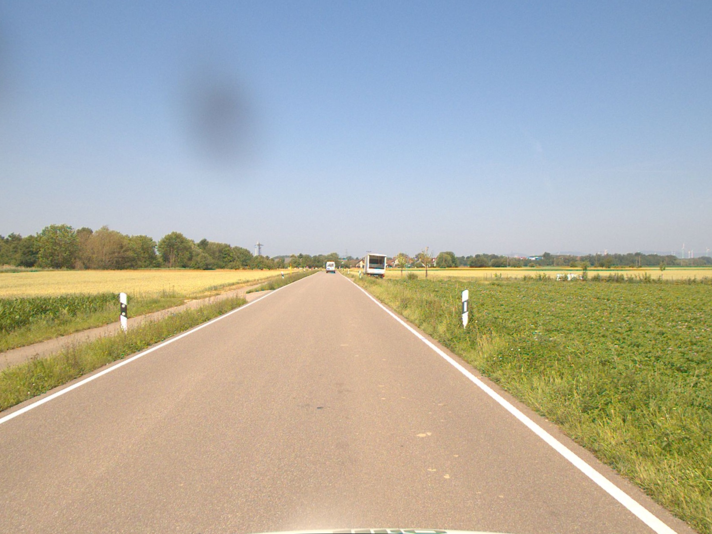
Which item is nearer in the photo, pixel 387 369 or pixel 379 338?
pixel 387 369

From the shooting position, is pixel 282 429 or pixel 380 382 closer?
pixel 282 429

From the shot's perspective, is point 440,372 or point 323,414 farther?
point 440,372

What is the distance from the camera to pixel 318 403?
26.2 ft

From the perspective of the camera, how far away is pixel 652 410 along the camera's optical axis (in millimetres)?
6399

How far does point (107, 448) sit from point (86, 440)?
330mm

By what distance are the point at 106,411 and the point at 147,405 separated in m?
0.45

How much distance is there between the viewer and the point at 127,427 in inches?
279

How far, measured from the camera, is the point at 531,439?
21.7ft

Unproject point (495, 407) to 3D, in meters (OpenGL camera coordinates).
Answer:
(1.53, -1.48, -7.94)

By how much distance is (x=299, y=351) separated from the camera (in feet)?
41.7

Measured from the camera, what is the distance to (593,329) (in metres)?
18.4

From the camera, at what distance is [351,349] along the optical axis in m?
13.1

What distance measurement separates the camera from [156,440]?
6354 millimetres

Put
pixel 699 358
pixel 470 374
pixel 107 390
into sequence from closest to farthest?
pixel 107 390 → pixel 470 374 → pixel 699 358

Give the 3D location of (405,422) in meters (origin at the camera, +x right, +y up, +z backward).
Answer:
(0.48, -1.46, -7.07)

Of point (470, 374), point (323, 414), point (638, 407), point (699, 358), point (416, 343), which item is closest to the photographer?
point (638, 407)

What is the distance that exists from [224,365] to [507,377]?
175 inches

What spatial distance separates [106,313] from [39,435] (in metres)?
22.0

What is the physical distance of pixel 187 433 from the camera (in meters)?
6.71

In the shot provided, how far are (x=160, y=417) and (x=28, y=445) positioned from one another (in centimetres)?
139

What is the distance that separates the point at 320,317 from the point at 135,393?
40.6 feet

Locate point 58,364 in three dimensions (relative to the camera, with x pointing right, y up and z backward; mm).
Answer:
(-4354, -1368, -10505)
